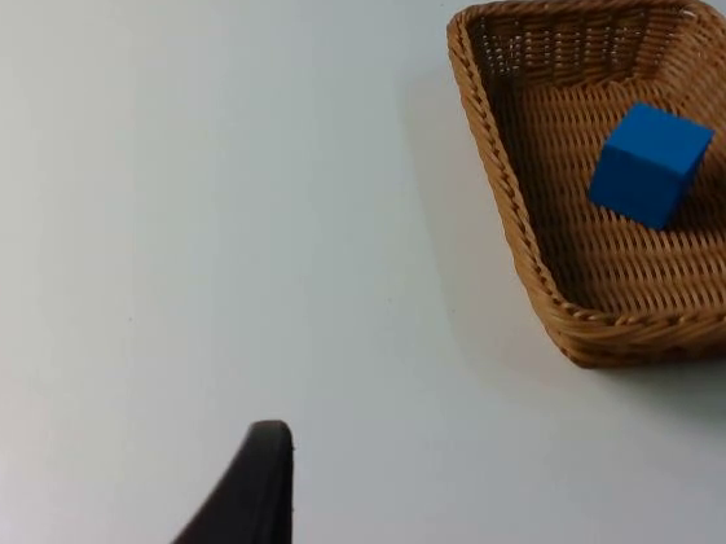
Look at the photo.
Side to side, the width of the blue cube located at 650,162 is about 0.057 meters.
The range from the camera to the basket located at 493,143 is 0.516 meters.
